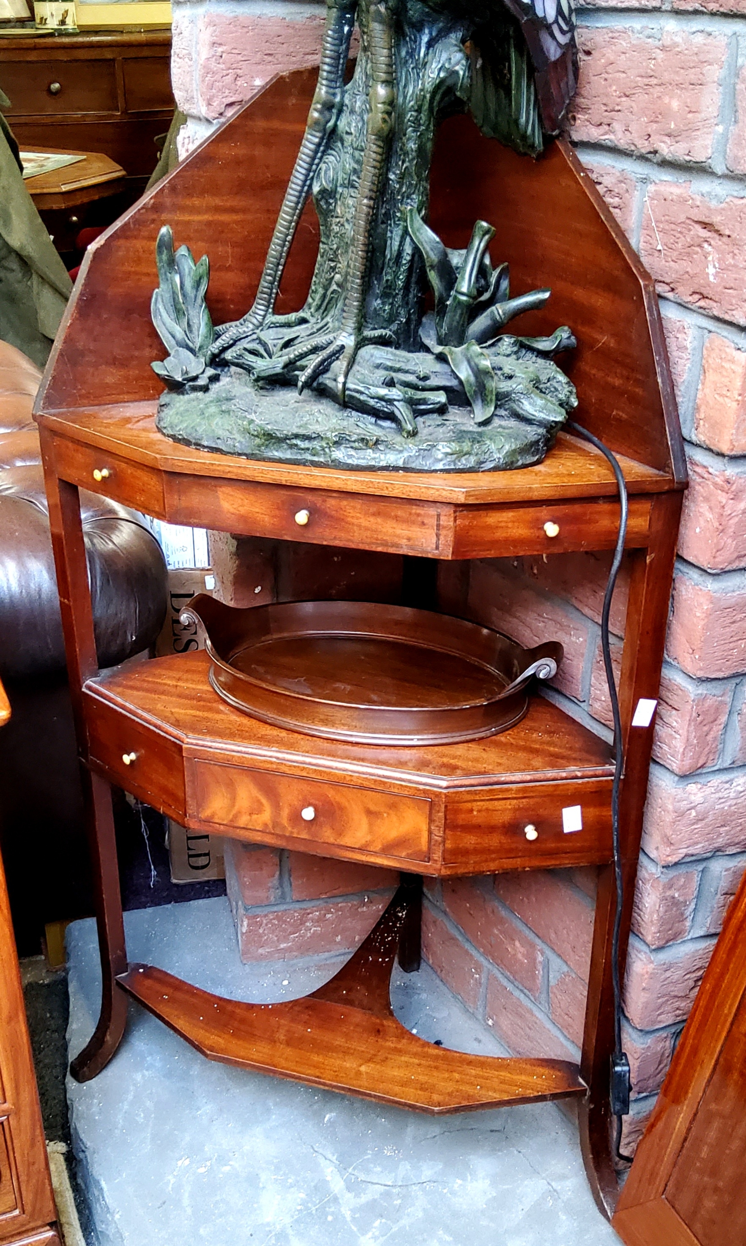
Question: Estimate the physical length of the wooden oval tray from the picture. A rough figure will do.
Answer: 38 cm

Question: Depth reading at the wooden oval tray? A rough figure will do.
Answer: 167 cm

